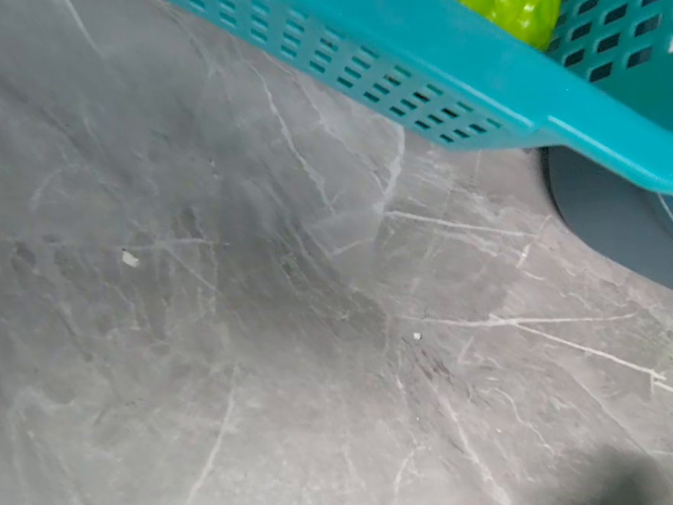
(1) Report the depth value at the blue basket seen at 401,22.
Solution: approximately 9.9 cm
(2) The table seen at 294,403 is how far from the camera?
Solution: approximately 18.8 cm
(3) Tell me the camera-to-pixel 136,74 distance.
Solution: approximately 19.1 cm
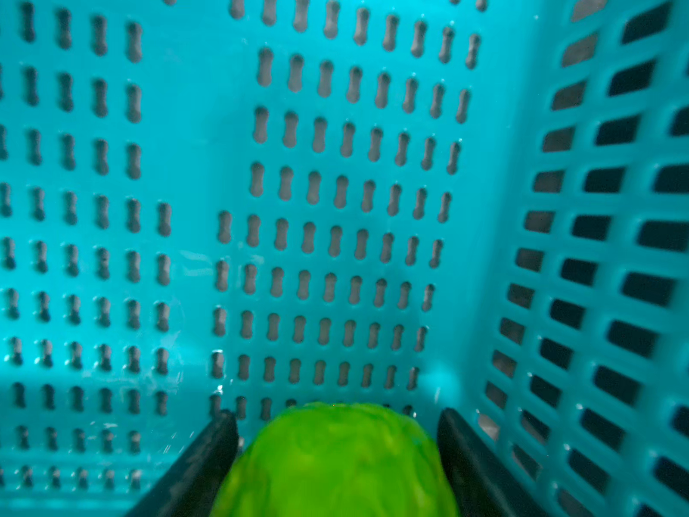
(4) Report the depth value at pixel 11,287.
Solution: approximately 8.8 cm
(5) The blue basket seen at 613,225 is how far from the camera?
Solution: approximately 6.5 cm
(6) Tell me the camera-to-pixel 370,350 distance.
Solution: approximately 10.5 cm
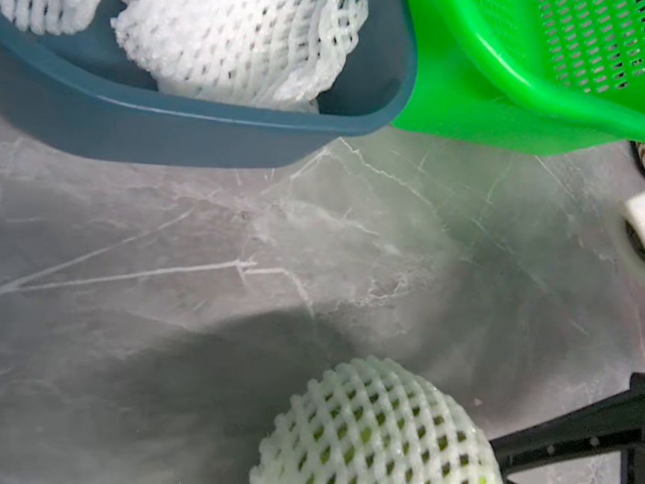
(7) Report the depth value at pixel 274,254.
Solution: approximately 22.3 cm
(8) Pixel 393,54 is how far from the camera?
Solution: approximately 21.1 cm
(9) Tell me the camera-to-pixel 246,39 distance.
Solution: approximately 21.4 cm
